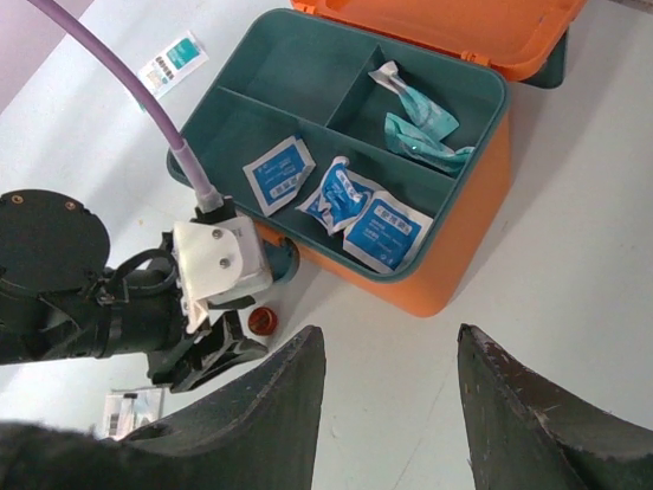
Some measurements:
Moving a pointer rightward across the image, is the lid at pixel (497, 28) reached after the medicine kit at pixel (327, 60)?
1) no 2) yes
2
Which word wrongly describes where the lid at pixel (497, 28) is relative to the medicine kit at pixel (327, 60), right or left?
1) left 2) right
1
